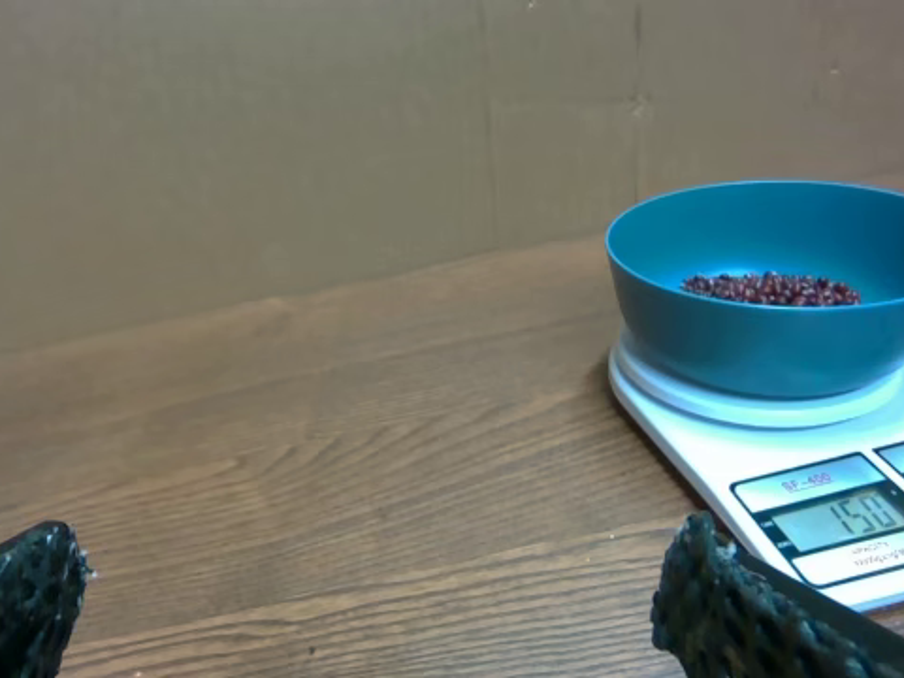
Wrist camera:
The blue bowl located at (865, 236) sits 39 cm from the gripper's fingertips.
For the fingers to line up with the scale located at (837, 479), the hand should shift 21 cm to the right.
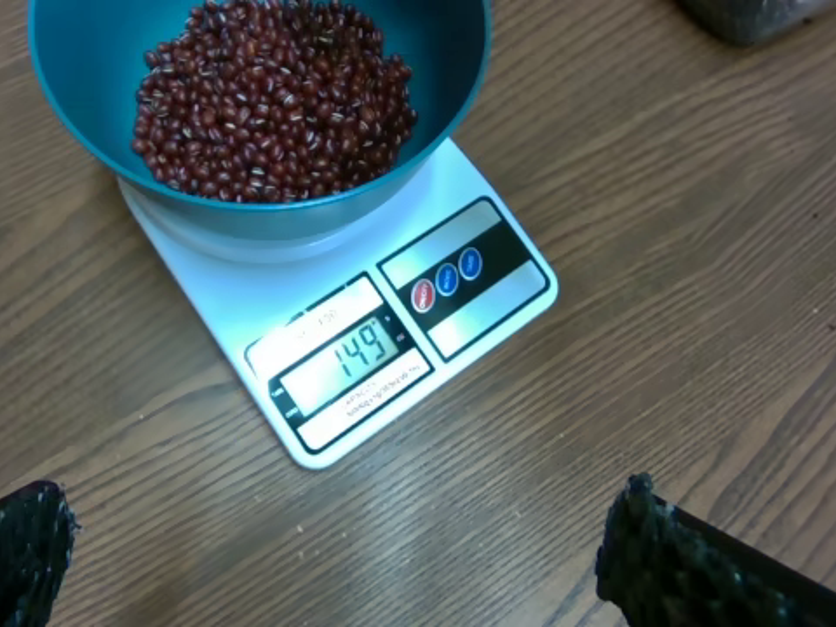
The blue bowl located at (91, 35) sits 22 cm from the gripper's fingertips.
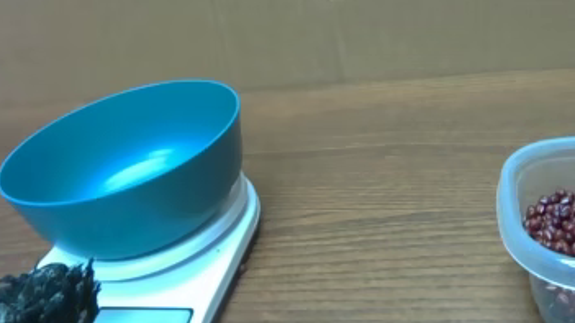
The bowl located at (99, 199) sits 26 cm from the gripper's fingertips.
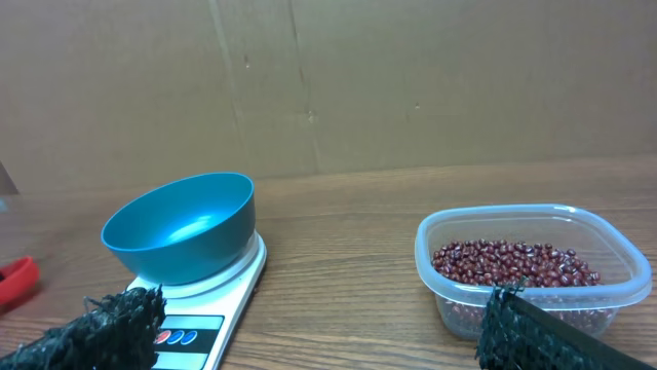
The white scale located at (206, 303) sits 29 cm from the gripper's fingertips.
